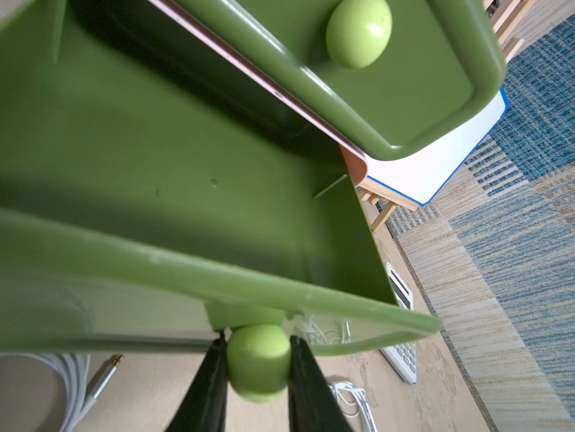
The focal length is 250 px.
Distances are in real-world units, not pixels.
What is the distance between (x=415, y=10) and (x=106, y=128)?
13.1 centimetres

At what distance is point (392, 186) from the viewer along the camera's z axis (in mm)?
415

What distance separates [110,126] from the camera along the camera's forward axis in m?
0.105

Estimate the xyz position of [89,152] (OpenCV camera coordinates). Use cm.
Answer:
(-8.1, -2.4, 9.4)

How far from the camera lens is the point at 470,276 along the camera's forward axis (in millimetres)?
566

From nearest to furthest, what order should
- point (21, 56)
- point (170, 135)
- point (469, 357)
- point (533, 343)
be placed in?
point (21, 56), point (170, 135), point (533, 343), point (469, 357)

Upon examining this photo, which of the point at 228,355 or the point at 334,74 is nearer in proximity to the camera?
the point at 228,355

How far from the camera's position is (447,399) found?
1.399ft

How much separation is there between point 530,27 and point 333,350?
713 millimetres

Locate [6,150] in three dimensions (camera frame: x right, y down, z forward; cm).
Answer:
(-9.5, -2.1, 7.4)

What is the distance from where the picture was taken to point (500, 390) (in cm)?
52.8

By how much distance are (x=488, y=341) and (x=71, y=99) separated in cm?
71.0

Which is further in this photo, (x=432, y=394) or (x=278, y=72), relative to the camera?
(x=432, y=394)

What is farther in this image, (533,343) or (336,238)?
(533,343)

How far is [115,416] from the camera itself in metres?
0.134

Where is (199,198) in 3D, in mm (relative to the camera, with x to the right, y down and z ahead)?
(-45, -8, 123)

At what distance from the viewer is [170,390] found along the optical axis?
158mm

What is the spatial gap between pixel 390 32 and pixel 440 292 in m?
0.625

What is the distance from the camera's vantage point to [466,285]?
22.41 inches

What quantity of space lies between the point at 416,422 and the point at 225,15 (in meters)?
0.437

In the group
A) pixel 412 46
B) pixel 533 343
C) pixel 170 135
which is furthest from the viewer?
pixel 533 343

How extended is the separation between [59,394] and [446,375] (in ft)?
1.775

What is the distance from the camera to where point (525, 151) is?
0.520 metres
